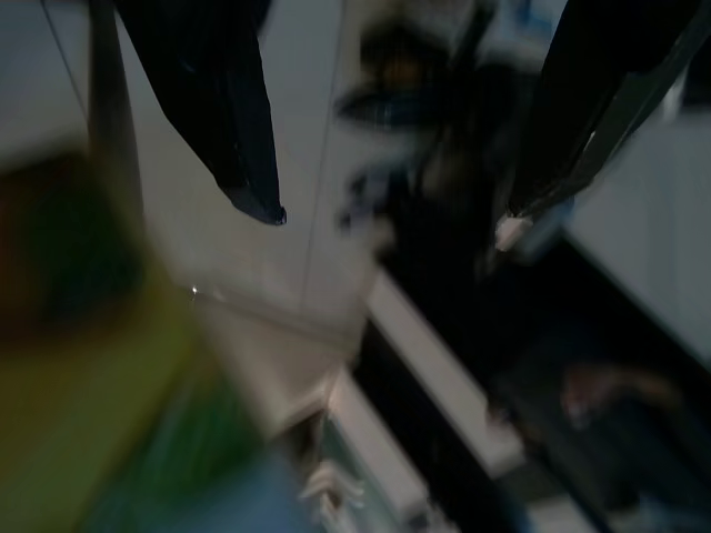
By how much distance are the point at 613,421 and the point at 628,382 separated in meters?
0.085

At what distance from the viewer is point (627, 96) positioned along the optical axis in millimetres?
69

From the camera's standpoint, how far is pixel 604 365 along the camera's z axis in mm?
895

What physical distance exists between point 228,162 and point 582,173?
68 mm

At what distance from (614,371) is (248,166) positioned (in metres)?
1.002

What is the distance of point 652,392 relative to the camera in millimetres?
883

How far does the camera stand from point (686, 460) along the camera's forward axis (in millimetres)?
866

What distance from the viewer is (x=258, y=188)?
0.300 feet

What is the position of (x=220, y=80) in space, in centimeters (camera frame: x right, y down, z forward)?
(-2.1, -3.1, 6.9)

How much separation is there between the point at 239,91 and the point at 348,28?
26.81 inches

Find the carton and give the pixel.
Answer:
(100, 411)

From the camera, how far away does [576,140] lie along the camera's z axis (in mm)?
79

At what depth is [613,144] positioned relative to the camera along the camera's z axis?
7.7cm

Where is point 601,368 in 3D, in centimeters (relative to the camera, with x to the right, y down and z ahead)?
(50.3, 19.1, 89.6)

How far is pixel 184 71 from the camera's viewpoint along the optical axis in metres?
0.068
